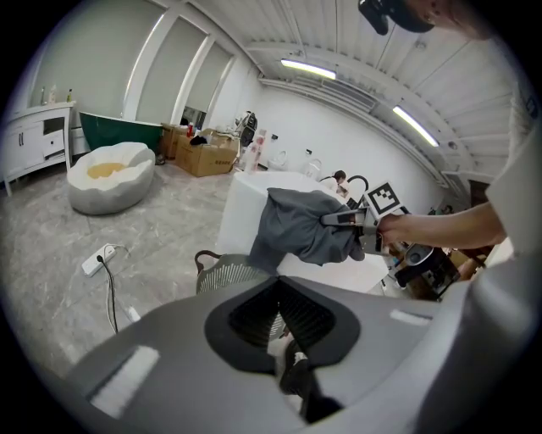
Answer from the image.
[request] The cloth at x=300, y=225 and the point at x=363, y=157: which is further from the camera?
[reply] the point at x=363, y=157
[request] I wonder if the point at x=187, y=152 is further away from the camera than the point at x=365, y=287.
[reply] yes
[request] Along the viewing direction, how far away is the basket at x=221, y=273? No need to be exact. Don't use digits.
[reply] forty-nine centimetres
[request] Is the point at x=216, y=183 more than 70 centimetres from where the picture was taken?
[reply] yes
[request] Camera-to-point at x=273, y=158 range? No need to be exact. Don't use digits.
[reply] three hundred thirty-four centimetres
[request] please estimate depth for the point at x=347, y=242
No need to be exact. Don't use digits.
[reply] twenty-eight centimetres
